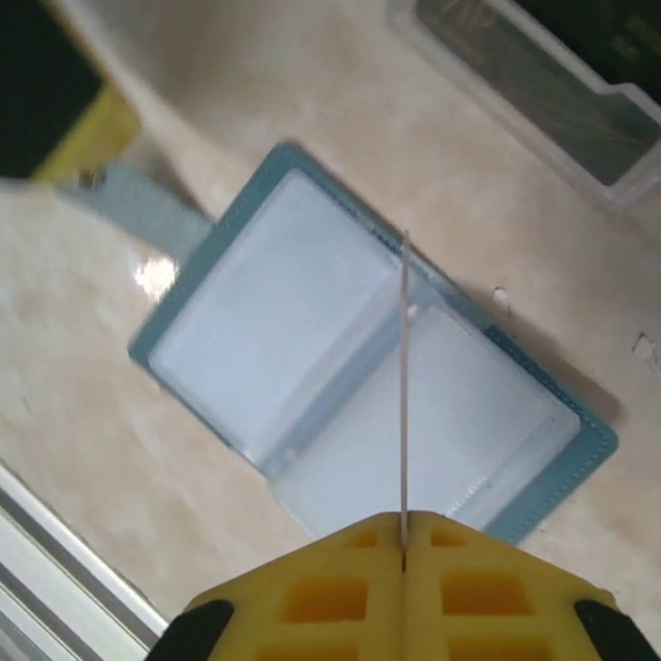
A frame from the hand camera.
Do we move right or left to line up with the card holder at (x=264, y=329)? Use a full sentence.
Horizontally, the card holder at (x=264, y=329) is offset from the gripper to the left.

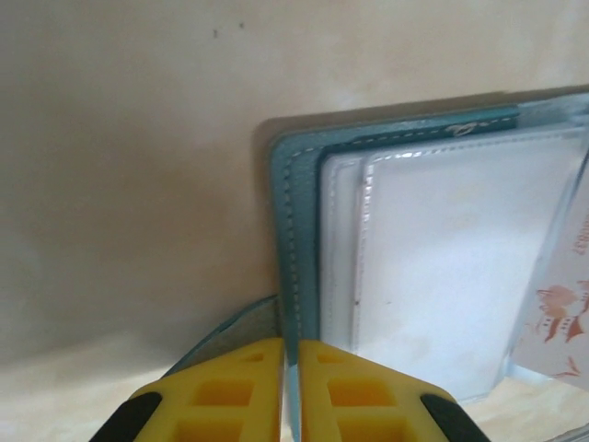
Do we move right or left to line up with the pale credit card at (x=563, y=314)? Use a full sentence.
Horizontally, the pale credit card at (x=563, y=314) is offset from the gripper to the right.

